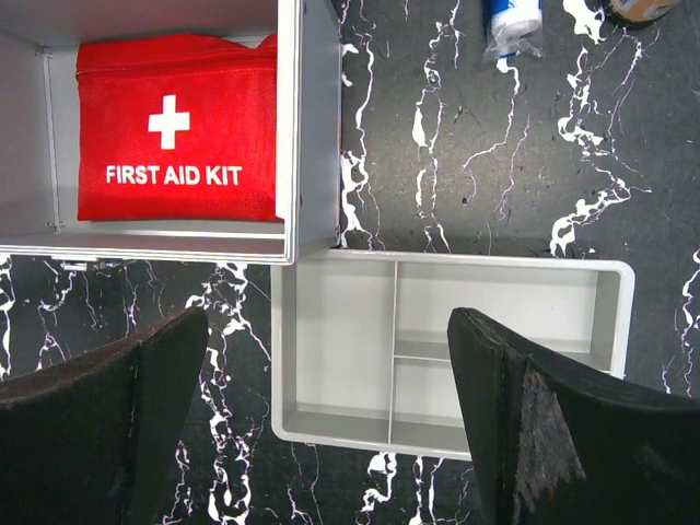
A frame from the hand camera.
Q: Along the approach direction, how far is the white box located at (42, 32) past the fingertips? Report lengths in cm.
A: 25.8
Q: Along the approach direction, how far is the grey divided tray located at (363, 380) past the fingertips? Report lengths in cm.
A: 6.4
Q: Along the approach direction, how far is the red pouch past the fingertips? Report lengths in cm.
A: 19.0
Q: Estimate the left/right move needed to align the gripper with the white box located at (42, 32). Report lengths in cm. Use signs: + is right.
A: -21.7
